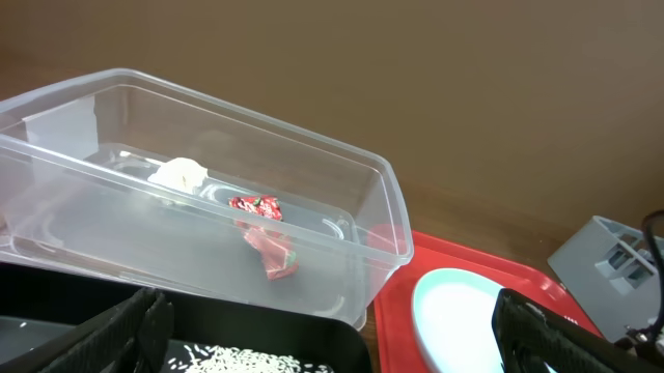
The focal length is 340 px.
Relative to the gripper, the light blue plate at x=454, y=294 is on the right.
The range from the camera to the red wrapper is twenty-four centimetres.
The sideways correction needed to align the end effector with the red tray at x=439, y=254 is fourteen centimetres right.
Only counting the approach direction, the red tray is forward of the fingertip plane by thirty centimetres.
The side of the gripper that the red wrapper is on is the left.
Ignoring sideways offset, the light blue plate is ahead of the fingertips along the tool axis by twenty-two centimetres.
